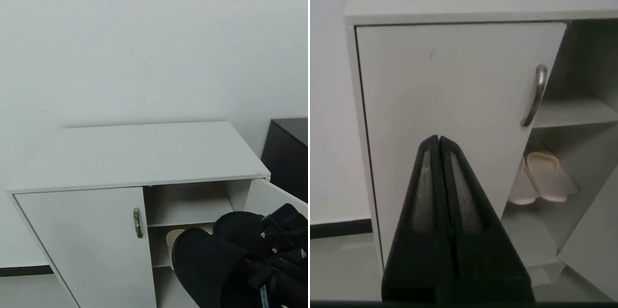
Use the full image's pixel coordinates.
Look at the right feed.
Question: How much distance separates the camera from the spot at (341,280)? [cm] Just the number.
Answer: 76.1

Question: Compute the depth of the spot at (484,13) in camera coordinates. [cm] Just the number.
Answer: 28.7

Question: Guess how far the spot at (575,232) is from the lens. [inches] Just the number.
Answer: 28.3

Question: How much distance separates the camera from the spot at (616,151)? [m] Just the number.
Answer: 0.605

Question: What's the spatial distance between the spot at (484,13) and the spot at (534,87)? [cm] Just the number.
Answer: 12.2

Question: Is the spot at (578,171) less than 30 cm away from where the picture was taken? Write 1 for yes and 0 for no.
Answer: 0

